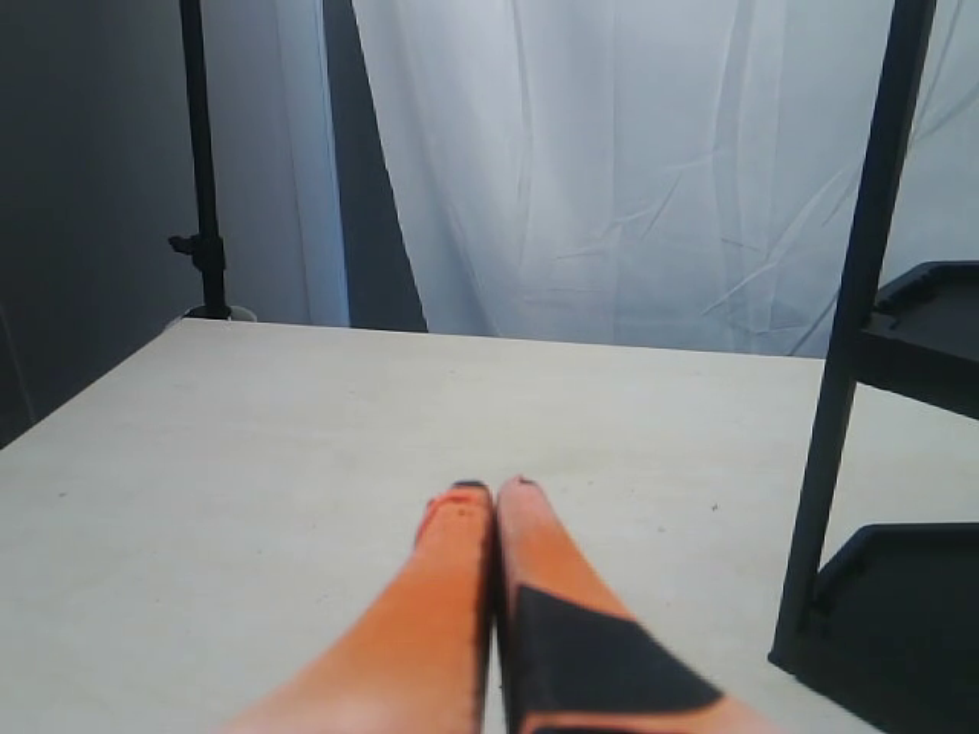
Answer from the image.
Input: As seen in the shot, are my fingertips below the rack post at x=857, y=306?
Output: yes
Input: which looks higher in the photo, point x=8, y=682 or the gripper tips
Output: the gripper tips
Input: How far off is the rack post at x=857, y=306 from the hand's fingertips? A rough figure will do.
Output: 24 centimetres
